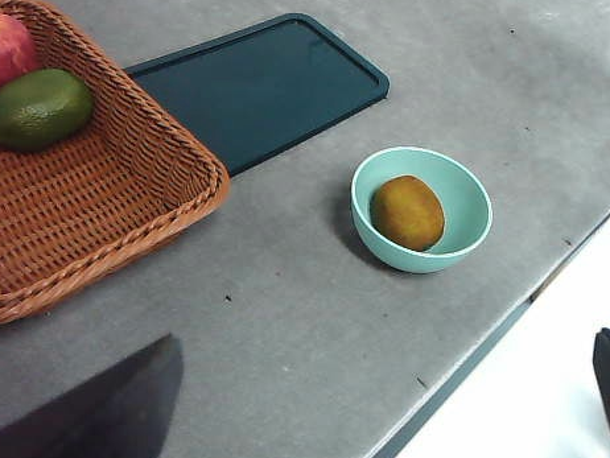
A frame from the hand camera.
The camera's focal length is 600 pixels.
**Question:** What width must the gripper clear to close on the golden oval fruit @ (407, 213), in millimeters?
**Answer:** about 57mm

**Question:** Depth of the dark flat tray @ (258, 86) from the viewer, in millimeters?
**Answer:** about 617mm

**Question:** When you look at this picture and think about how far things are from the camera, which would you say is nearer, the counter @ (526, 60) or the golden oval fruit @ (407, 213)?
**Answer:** the golden oval fruit

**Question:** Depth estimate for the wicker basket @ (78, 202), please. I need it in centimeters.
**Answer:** about 46.8cm

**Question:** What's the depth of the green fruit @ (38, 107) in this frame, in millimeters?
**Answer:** about 459mm

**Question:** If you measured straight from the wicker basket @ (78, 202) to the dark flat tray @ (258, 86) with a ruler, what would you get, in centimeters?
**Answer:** about 21.9cm

